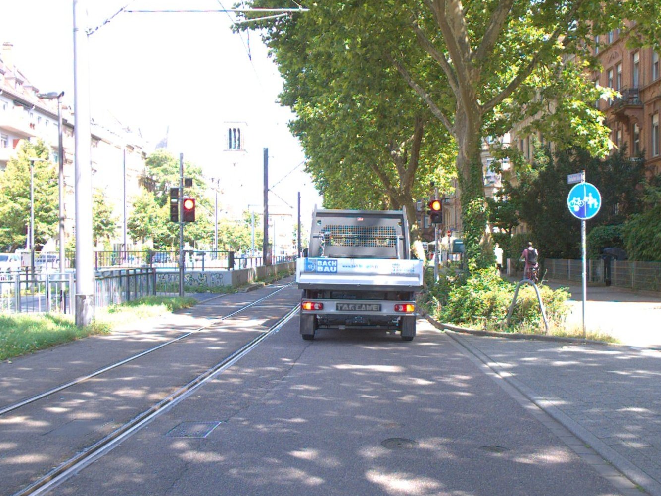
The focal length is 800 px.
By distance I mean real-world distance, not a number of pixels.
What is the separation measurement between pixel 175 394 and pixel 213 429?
1.98 m

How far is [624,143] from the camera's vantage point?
36601 millimetres

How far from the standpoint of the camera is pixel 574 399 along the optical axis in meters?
8.22

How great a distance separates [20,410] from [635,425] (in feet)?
19.3

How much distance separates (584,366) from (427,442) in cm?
474

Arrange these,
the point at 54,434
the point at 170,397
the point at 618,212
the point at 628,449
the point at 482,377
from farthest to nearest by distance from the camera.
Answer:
1. the point at 618,212
2. the point at 482,377
3. the point at 170,397
4. the point at 54,434
5. the point at 628,449

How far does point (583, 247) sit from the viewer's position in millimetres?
32470

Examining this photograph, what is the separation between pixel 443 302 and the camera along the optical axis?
19.9m

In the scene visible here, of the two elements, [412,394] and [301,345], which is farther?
[301,345]

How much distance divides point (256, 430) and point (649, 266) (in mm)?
22376

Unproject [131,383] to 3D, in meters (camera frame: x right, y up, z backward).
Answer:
(-2.30, -1.50, -9.36)

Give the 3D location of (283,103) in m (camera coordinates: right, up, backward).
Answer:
(-2.22, 6.52, -38.10)

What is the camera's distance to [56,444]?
6.45 metres

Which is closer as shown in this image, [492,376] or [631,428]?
[631,428]

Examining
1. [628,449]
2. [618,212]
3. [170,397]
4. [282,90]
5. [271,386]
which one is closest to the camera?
[628,449]

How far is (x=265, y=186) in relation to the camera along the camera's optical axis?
149ft

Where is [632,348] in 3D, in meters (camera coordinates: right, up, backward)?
(4.70, -1.49, -12.21)

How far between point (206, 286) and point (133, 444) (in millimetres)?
24474

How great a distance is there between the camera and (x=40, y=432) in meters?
6.84

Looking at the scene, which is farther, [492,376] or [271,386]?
[492,376]

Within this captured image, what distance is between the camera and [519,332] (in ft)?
47.0

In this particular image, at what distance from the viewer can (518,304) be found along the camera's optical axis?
591 inches

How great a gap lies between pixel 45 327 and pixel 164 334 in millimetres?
2203
